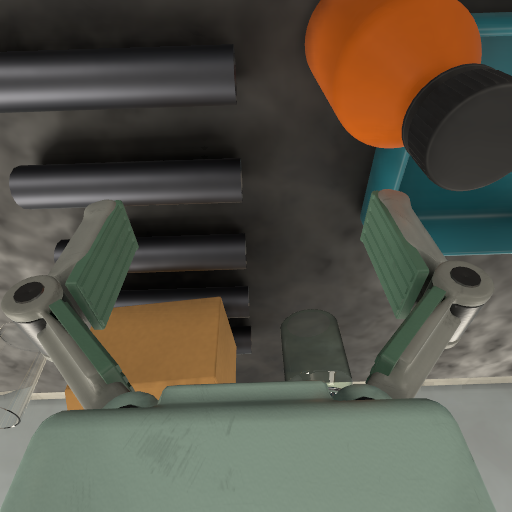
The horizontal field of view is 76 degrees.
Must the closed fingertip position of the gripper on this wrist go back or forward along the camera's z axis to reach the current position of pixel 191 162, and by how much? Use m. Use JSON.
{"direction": "forward", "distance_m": 0.095}

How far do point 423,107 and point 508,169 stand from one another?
0.030 metres

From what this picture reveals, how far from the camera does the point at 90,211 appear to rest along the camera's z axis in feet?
0.394

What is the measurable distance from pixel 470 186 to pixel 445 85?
0.029m

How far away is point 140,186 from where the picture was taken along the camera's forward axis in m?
0.227

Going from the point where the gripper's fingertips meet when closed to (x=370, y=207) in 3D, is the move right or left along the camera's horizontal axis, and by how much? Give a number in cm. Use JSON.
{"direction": "right", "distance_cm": 4.8}

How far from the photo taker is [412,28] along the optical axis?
107mm

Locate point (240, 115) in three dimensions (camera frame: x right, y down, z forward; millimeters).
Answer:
(-11, -98, 228)

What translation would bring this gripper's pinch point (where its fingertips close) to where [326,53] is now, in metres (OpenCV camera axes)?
(0.034, -0.074, 0.009)

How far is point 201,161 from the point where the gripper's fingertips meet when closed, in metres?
0.115

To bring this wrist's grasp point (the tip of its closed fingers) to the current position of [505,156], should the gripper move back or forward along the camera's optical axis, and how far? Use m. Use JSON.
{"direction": "back", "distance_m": 0.046}

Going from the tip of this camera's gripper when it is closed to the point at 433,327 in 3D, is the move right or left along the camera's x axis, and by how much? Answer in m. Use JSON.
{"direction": "right", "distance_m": 0.047}

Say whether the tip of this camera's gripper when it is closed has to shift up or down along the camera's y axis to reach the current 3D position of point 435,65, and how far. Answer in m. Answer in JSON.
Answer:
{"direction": "up", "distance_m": 0.043}

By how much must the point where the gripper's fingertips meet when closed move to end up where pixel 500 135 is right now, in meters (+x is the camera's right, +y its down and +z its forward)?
(0.067, -0.016, -0.050)

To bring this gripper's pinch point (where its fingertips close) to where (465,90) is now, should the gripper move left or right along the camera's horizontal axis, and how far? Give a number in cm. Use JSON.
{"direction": "right", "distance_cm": 5.6}

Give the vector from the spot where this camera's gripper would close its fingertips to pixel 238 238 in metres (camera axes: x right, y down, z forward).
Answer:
(-0.012, 0.001, 0.142)

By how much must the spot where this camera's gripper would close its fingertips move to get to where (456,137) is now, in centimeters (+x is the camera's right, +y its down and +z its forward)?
(5.6, -1.6, -5.0)

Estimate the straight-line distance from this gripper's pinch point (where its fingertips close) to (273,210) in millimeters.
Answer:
150

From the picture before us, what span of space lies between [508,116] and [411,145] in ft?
0.077

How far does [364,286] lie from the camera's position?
35.3 cm
